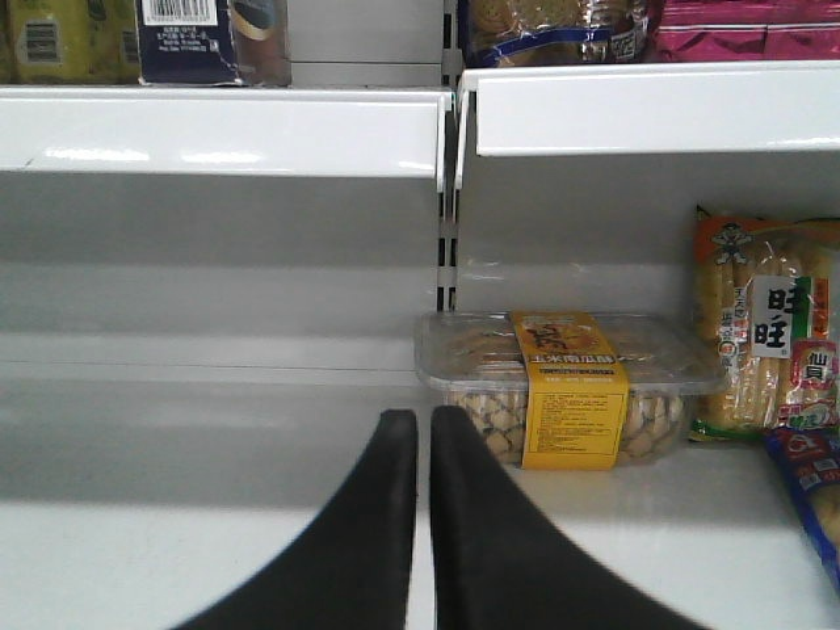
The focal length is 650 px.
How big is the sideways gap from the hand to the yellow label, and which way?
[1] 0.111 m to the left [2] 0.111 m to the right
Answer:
2
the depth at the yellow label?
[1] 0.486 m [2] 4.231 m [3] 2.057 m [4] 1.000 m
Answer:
1
